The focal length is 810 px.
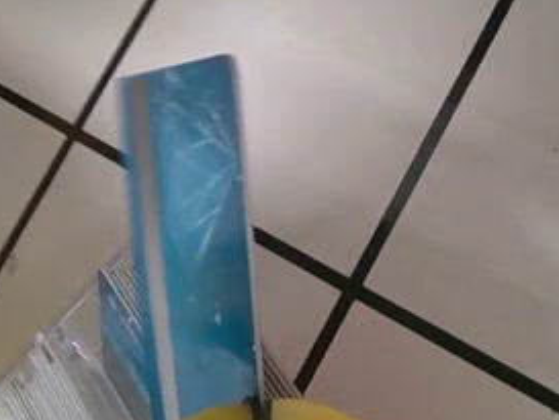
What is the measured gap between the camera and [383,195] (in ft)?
0.704

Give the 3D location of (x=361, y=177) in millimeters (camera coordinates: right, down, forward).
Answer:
(22, -9, 217)

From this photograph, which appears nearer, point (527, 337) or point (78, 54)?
point (527, 337)

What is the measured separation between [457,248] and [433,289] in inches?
0.47

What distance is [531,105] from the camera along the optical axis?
0.681ft

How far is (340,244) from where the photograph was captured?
215 millimetres

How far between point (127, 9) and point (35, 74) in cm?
3.7

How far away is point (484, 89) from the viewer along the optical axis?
0.212 metres

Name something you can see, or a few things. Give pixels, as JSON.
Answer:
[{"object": "blue card", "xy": [193, 248]}]

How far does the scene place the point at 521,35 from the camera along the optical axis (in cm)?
21.2

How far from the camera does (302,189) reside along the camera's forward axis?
22.2cm

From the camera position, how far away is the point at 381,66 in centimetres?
22.2

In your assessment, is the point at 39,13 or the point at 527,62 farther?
the point at 39,13

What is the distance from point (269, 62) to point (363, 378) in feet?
0.300

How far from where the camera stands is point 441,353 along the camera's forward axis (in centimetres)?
20.2

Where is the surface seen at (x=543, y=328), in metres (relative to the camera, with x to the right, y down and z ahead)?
(0.063, 0.028, 0.197)
